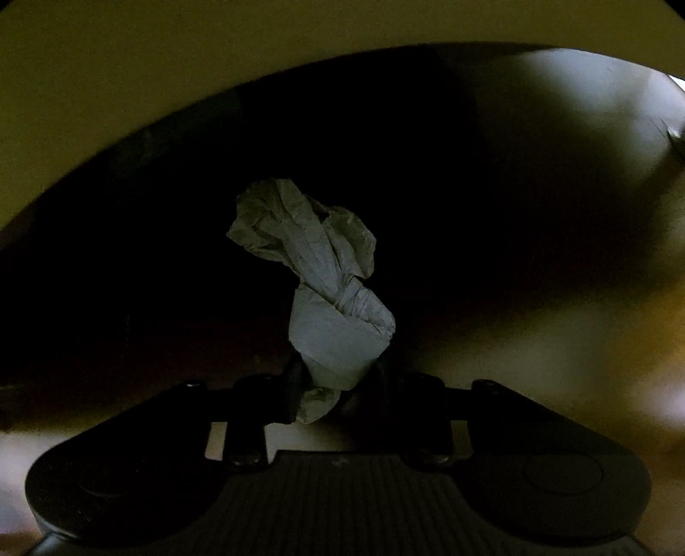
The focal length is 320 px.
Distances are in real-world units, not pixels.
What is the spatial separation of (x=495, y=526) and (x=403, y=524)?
0.017m

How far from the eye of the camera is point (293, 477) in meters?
0.056

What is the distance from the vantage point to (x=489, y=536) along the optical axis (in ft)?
0.125

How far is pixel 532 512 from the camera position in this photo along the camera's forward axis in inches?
1.57

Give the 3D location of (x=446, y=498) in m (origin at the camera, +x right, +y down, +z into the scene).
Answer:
(0.020, 0.041, 0.049)

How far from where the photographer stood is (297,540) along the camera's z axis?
0.040m

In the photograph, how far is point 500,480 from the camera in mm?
51

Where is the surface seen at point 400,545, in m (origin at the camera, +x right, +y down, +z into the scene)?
(0.010, 0.042, 0.039)

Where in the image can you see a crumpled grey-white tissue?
(317, 273)

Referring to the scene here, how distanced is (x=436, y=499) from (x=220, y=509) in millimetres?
41

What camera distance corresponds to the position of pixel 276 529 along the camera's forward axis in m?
0.042

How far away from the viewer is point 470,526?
4.1 cm

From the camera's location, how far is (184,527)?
39mm
